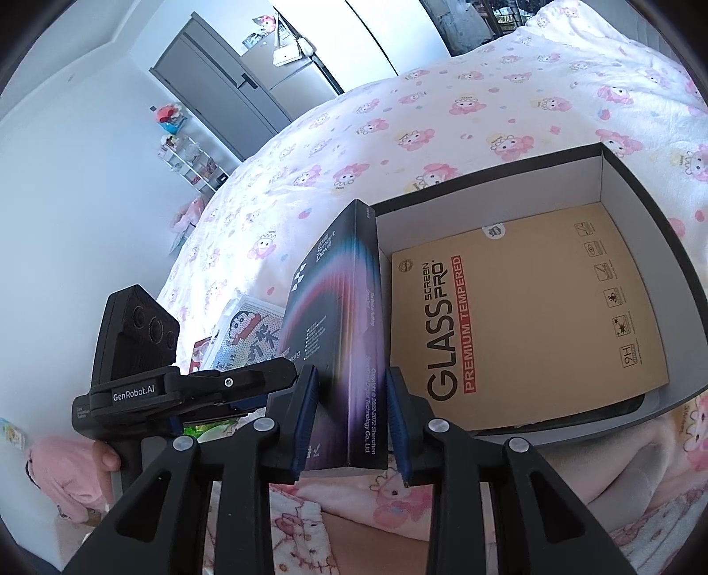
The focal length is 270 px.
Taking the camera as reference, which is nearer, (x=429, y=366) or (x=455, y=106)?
(x=429, y=366)

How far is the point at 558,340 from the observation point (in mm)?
185

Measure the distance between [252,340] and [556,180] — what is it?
0.441 m

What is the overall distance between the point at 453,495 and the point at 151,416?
135 millimetres

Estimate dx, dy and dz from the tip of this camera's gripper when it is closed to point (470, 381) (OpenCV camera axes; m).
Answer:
(0.103, 0.032, 0.085)

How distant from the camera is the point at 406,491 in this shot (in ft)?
0.696

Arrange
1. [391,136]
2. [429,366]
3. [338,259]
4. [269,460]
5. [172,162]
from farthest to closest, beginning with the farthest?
[172,162]
[391,136]
[429,366]
[338,259]
[269,460]

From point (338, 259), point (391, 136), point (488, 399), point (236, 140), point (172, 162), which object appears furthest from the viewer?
point (236, 140)

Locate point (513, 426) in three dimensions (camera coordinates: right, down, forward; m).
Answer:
(0.134, 0.102, 0.178)

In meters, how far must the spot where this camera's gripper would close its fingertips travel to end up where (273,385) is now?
0.042

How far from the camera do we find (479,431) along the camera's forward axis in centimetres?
19.4

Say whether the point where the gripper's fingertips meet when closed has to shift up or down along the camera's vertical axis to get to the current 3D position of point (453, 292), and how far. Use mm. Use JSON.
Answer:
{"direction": "up", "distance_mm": 47}

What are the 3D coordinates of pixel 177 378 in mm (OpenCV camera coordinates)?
(-82, 36, 106)

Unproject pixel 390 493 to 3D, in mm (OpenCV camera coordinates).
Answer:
(39, 189, 219)

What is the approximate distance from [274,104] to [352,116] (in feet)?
6.320

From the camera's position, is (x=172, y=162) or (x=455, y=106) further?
(x=172, y=162)

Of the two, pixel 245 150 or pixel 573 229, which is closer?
pixel 573 229

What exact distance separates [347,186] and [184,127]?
2.665m

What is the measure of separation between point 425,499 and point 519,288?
0.218 meters

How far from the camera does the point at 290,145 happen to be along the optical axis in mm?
860

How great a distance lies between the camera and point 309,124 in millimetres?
843

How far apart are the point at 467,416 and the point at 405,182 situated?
373 mm

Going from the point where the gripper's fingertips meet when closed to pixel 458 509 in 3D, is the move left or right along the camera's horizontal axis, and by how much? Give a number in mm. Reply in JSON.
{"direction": "right", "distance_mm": 24}

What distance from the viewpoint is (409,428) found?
0.080m

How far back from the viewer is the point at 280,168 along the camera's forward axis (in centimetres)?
80.0

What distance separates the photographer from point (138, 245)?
1.713m

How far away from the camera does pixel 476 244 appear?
27.3cm
